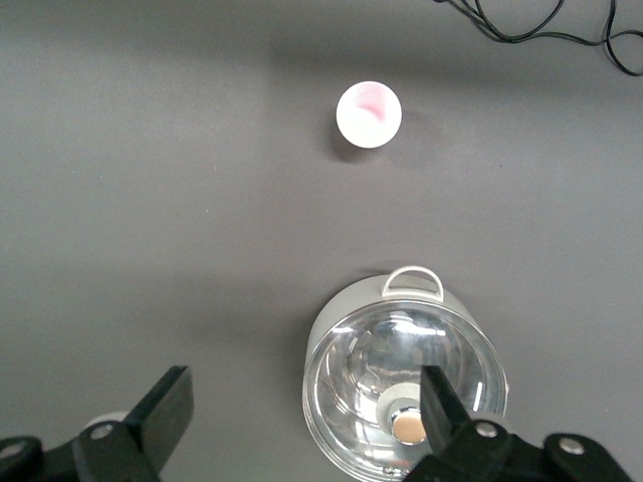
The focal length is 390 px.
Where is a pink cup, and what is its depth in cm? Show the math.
Pixel: (368, 114)
Edge pixels: (368, 81), (368, 149)
Span in pixels = 149 - 81 = 68 px
Actual span: about 8.1 cm
Depth = focal length * actual span / span in pixels = 390 * 8.1 / 68 = 46.5 cm
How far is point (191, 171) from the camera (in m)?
0.56
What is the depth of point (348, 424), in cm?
51.9
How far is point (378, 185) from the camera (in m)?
0.55
